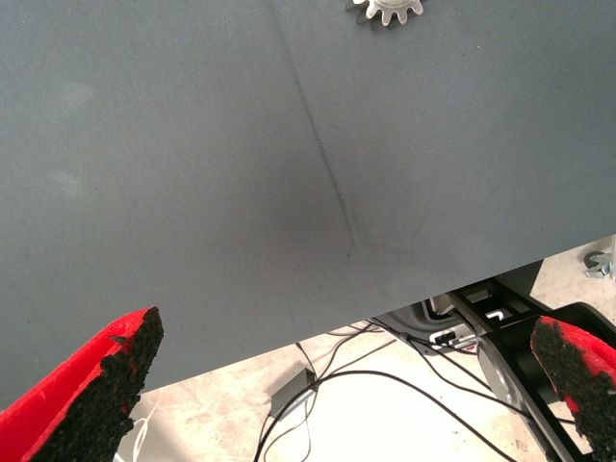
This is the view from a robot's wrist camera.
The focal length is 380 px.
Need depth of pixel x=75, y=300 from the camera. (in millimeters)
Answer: 298 mm
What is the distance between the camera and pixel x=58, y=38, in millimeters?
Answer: 224 mm
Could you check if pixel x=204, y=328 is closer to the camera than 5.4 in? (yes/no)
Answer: No
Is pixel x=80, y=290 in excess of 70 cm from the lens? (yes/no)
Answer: No
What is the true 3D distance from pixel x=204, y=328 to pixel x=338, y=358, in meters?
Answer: 1.364 m
